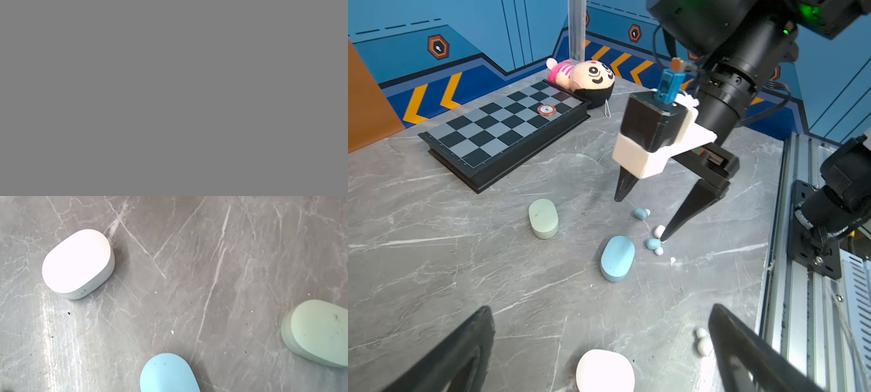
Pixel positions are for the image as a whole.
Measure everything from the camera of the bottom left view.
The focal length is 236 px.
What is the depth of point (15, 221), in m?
0.226
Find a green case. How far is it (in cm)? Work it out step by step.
Location: (328, 333)
Endpoints: (316, 362), (337, 305)
Size in pixels = √((337 - 316)² + (362 - 305)²) = 61 px
True size ≈ 4.3 cm
Depth = focal length × true size / size in pixels = 236 × 4.3 / 61 = 16.6 cm
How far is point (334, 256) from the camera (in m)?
0.210
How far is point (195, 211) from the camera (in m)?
0.222
